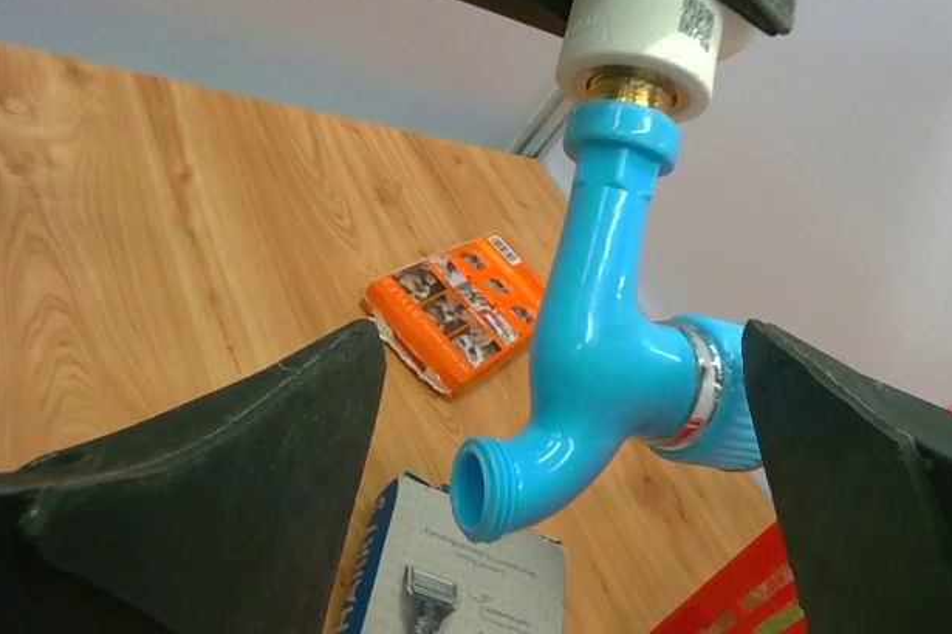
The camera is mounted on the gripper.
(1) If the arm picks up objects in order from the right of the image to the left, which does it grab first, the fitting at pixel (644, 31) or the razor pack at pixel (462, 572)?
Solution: the fitting
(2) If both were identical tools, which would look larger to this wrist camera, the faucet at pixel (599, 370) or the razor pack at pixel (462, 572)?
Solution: the faucet
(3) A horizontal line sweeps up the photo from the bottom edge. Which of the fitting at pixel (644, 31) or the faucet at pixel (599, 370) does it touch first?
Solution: the faucet
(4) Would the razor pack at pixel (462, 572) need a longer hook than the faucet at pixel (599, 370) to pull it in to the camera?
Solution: yes
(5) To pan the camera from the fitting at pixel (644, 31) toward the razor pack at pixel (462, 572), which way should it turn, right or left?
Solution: left
